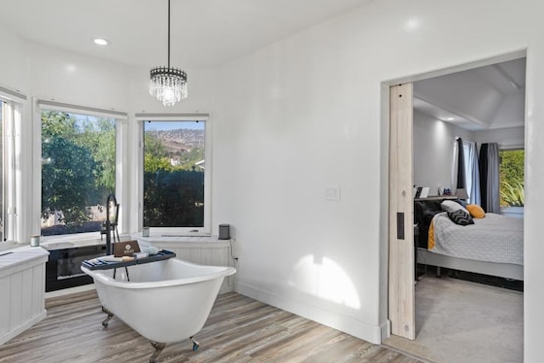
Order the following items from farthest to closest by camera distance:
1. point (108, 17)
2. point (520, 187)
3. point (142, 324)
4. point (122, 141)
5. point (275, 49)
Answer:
1. point (520, 187)
2. point (122, 141)
3. point (275, 49)
4. point (108, 17)
5. point (142, 324)

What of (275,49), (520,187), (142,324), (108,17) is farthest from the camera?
(520,187)

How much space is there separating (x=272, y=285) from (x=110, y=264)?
1.71 metres

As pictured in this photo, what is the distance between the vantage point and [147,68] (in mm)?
4598

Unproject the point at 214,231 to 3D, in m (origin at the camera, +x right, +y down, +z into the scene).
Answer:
(-0.77, 0.67, 4.57)

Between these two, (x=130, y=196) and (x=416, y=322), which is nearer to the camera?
(x=416, y=322)

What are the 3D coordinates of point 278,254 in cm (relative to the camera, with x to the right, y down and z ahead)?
(7, 80, 376)

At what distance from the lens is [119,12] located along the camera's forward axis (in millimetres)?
3098

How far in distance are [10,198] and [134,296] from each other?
2.23 meters

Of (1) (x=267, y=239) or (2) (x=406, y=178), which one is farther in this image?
(1) (x=267, y=239)

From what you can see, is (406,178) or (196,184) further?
(196,184)

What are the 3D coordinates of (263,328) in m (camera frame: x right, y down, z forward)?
(-0.08, 1.36, 3.17)

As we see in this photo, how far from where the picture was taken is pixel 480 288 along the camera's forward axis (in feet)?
14.7

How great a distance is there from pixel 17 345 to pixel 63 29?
2939 mm

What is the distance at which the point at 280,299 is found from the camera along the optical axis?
369cm

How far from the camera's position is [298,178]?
355 cm

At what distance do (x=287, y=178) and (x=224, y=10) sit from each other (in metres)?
1.70

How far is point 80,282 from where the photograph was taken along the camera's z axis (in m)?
4.15

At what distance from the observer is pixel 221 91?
4530mm

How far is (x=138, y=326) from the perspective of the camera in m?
2.55

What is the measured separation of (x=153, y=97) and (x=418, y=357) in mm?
4183

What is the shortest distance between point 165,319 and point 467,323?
2789 mm

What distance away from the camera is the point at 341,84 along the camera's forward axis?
10.4 feet
